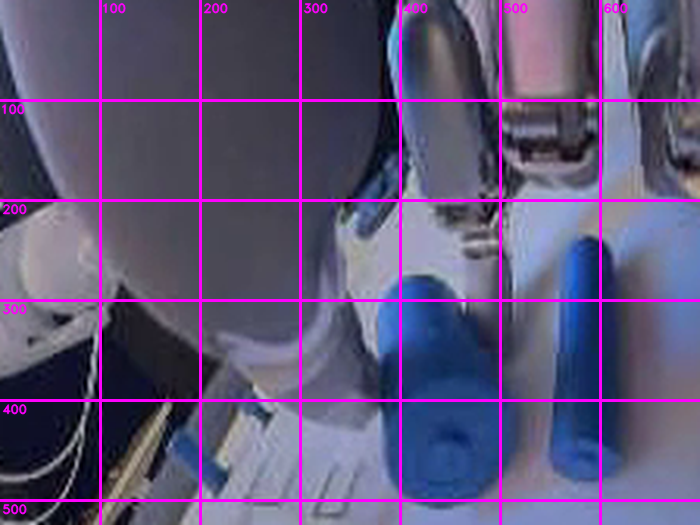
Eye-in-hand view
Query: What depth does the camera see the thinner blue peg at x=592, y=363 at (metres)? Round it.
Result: about 0.08 m
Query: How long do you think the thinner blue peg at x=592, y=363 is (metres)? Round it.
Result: about 0.05 m
